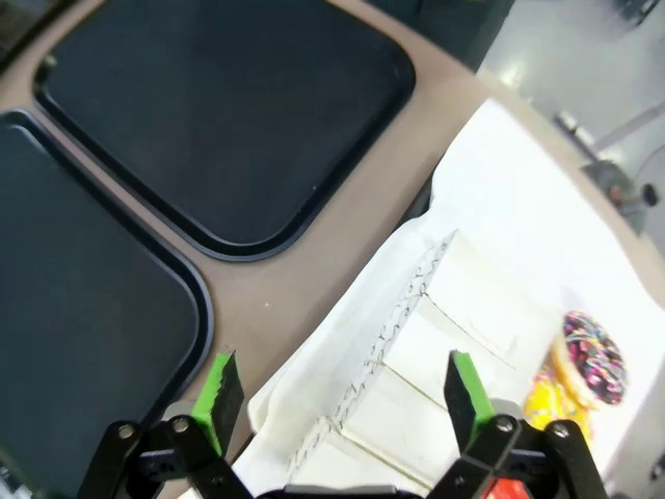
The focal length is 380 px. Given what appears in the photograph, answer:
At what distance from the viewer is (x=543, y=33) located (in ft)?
4.277

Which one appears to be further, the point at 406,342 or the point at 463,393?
the point at 406,342

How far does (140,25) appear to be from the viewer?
0.307 metres

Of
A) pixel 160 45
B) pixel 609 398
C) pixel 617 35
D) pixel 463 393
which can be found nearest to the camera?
pixel 463 393

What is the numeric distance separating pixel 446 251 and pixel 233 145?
7.60 inches

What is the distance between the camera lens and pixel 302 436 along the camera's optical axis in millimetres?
229

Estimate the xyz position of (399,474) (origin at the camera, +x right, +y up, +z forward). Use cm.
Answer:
(4.8, -15.7, 23.7)

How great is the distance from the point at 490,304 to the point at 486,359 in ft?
0.133

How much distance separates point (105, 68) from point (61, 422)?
33.4cm

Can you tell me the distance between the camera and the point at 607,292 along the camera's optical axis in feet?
1.007

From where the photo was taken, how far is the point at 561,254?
0.993 ft

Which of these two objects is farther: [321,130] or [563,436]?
[321,130]

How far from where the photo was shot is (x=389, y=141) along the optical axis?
326 millimetres

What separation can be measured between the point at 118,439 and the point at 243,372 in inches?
7.79

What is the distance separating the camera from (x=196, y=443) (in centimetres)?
8.6

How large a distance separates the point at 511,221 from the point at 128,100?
14.28 inches

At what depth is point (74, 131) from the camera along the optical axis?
11.01 inches

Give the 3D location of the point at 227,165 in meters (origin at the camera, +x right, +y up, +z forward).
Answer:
(-0.088, 0.076, 0.298)

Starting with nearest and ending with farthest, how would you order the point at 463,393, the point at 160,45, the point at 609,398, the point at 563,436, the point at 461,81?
the point at 563,436, the point at 463,393, the point at 609,398, the point at 160,45, the point at 461,81

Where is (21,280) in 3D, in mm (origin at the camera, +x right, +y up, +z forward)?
(-278, -21, 252)

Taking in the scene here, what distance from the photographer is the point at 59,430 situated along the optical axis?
0.777ft

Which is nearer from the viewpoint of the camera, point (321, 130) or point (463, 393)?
point (463, 393)

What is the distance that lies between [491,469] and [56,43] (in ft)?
1.646
